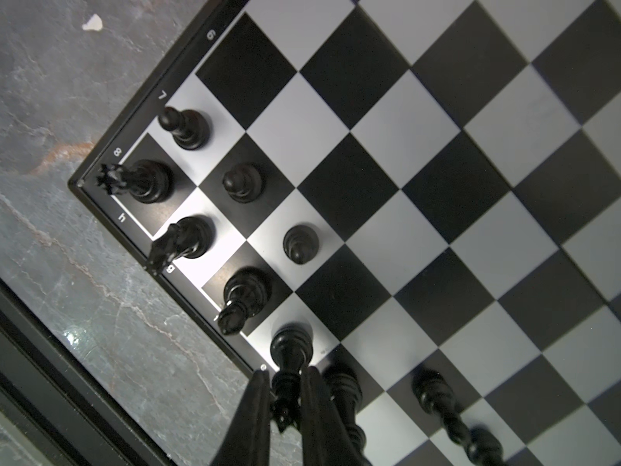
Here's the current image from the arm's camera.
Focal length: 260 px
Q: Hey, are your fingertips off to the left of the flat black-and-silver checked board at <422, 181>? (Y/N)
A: Y
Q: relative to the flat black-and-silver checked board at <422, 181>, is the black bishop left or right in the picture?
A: left
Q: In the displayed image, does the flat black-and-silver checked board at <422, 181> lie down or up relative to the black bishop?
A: up
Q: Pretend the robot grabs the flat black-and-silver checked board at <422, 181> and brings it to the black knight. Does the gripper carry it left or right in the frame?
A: left
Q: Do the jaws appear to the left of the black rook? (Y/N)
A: N
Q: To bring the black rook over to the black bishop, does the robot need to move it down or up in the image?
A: down
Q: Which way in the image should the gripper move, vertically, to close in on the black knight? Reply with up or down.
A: up
